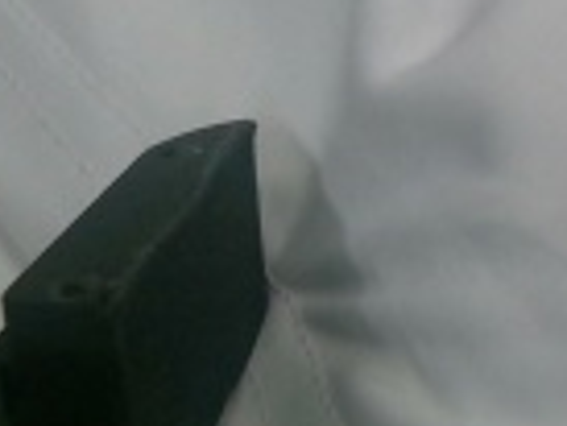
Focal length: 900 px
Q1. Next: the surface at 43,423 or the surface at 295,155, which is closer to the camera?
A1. Weighing the surface at 43,423 against the surface at 295,155 for camera distance, the nearer is the surface at 43,423.

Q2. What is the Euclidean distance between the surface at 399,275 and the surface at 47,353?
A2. The direct distance between the surface at 399,275 and the surface at 47,353 works out to 0.039 m.

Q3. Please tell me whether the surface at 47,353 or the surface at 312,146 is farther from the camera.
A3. When the surface at 47,353 and the surface at 312,146 are compared by camera distance, the farther is the surface at 312,146.

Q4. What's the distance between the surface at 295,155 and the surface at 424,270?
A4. The estimated distance from the surface at 424,270 to the surface at 295,155 is 0.020 m.

